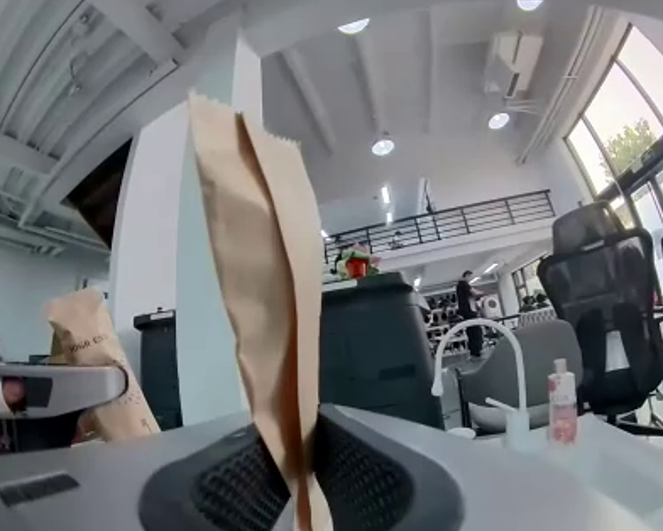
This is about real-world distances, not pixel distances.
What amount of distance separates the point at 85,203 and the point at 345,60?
4877 mm

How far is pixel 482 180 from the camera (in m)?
5.832

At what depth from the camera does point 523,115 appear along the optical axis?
192.01 inches

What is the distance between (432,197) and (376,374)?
247.30 inches

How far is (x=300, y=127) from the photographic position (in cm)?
565.7

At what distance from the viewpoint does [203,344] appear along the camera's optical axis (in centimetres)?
60.7

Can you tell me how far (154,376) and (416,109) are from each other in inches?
259.09

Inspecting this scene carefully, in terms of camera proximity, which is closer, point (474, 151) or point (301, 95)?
point (301, 95)

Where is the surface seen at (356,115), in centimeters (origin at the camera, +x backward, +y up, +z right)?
(-550.0, 346.9, 60.1)

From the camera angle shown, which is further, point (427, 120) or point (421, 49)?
point (427, 120)

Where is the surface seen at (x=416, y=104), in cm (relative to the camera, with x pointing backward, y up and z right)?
(-516.8, 363.6, 195.4)

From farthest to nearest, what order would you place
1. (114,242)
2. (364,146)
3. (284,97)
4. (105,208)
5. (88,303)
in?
(364,146), (284,97), (105,208), (114,242), (88,303)

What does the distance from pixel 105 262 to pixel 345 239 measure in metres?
5.443

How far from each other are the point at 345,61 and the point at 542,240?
5.920 metres

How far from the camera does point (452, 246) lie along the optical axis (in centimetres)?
590.9

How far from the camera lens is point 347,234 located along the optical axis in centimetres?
677.8

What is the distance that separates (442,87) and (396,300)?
5936mm

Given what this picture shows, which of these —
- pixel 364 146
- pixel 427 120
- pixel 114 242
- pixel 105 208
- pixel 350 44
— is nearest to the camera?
pixel 114 242

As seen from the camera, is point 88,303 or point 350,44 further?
point 350,44

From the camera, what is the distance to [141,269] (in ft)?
4.219

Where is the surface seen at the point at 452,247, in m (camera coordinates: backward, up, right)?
(-5.895, 0.441, 2.908)

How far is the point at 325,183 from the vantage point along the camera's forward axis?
6719 millimetres

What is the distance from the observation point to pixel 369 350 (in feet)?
2.624
